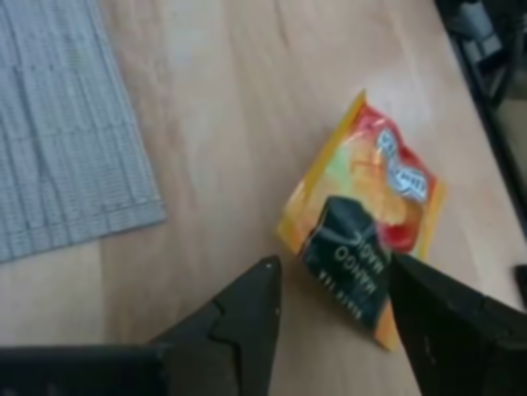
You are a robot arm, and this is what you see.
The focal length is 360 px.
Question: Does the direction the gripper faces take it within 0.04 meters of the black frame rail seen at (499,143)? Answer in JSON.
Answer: {"estimate": false}

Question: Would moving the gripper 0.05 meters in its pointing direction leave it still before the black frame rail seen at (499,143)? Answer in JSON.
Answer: {"estimate": true}

